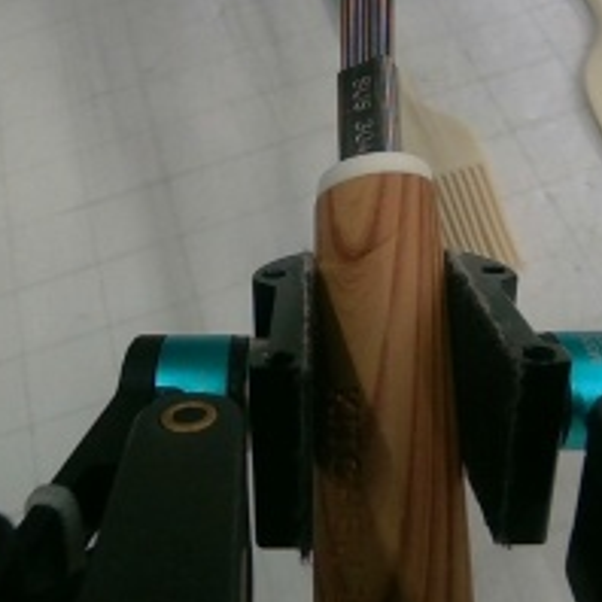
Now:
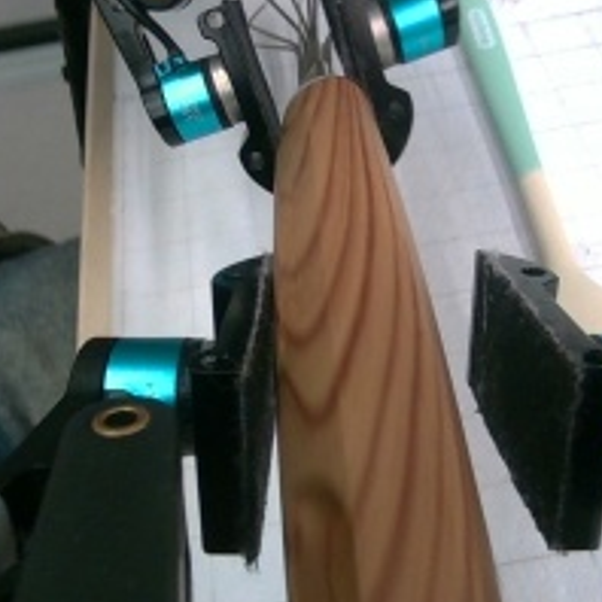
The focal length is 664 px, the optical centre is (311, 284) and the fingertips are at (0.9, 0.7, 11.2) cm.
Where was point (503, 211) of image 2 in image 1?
[335, 51]
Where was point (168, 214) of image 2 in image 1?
out of view
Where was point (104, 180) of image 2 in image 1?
out of view
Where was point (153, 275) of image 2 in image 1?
out of view
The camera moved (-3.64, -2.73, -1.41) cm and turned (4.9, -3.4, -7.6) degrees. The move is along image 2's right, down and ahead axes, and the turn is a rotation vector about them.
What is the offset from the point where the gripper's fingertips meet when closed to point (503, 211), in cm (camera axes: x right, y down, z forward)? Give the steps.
In image 1: (335, 51)
Lens distortion: small
With the camera's turn undone = (335, 51) rotated by (-4.9, 3.4, 7.6) degrees = (400, 120)
Shift in x = 400 - 503 = -103 px
Pixels from centre = 400 - 311 = 89 px
Depth = (focal length * move right - pixels from centre * move ahead) / shift = (664 * (-3.64) - 89 * (-1.41)) / (-103) = (-2416.96 - (-125.49)) / (-103) = -2291.47 / (-103) = 22.2 cm
Right of the camera = (x - centre x) * depth / focal length = (503 - 311) * 22.2 / 664 = 6.4 cm
Down from the camera = (y - centre y) * depth / focal length = (211 - 284) * 22.2 / 664 = -2.4 cm
Offset = (right, down, depth) - fingertips = (6.4, -2.4, 22.2) - (0.9, 0.7, 11.2) = (5.5, -3.1, 11.0) cm
Is that point where the fingertips would close? no
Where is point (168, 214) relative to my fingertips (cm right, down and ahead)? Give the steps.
In image 1: out of view, so can't triangulate
Estimated depth ≈ 23.8 cm
Right of the camera = (x - centre x) * depth / focal length = (168 - 311) * 23.8 / 664 = -5.1 cm
Down from the camera = (y - centre y) * depth / focal length = (214 - 284) * 23.8 / 664 = -2.5 cm
Offset = (right, down, depth) - fingertips = (-5.1, -2.5, 23.8) - (0.9, 0.7, 11.2) = (-6.0, -3.2, 12.6) cm
Is that point where the fingertips would close? no
